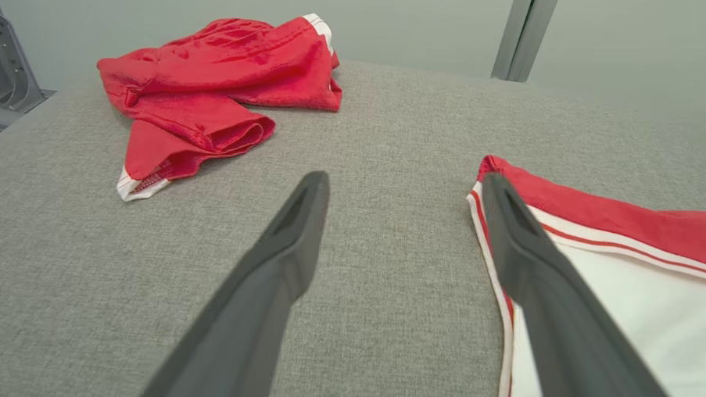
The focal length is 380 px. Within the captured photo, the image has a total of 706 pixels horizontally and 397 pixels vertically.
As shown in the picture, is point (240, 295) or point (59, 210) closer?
point (240, 295)

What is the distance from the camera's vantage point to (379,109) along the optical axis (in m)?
0.339

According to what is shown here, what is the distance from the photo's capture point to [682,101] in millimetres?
687

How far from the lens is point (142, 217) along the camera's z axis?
9.50 inches

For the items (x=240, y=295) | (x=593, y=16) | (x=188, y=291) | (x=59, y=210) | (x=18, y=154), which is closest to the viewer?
(x=240, y=295)

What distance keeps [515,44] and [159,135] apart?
25.32 inches

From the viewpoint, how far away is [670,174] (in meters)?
0.292

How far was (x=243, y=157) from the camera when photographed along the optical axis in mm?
282

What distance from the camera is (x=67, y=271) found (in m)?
0.217

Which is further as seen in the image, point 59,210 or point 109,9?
point 109,9

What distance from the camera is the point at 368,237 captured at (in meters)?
0.234

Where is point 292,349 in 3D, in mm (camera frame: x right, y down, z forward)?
(-28, 71, 191)

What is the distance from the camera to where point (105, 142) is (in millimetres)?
295

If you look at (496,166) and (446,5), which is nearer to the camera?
(496,166)

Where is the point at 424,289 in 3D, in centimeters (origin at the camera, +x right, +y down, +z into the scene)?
(4.0, 5.0, 21.1)

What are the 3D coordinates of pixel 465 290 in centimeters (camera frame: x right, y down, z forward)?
(6.3, 5.1, 21.2)

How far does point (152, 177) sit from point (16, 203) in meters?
0.081

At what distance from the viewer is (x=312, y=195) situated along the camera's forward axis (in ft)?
0.300

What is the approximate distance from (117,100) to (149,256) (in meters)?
0.147

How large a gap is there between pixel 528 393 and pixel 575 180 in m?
0.175

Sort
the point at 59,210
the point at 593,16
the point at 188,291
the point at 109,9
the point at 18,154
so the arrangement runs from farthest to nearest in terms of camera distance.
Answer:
the point at 109,9, the point at 593,16, the point at 18,154, the point at 59,210, the point at 188,291

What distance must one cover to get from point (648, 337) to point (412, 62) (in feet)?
2.079

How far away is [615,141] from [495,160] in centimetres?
15.0
